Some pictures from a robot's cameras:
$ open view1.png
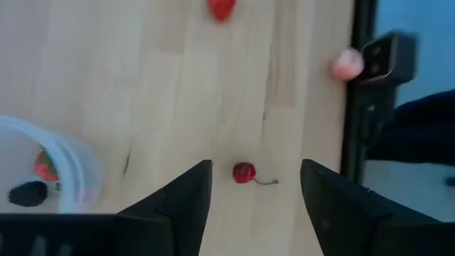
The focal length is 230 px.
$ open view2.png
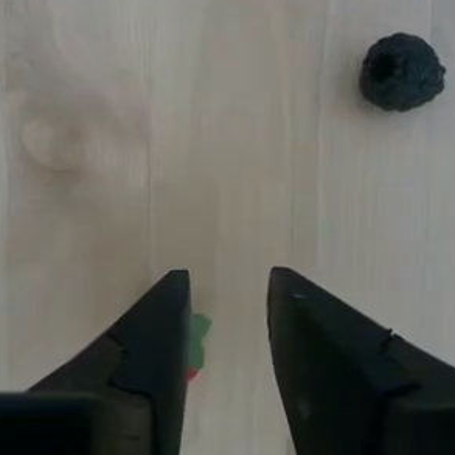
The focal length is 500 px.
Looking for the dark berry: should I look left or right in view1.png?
left
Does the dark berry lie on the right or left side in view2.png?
right
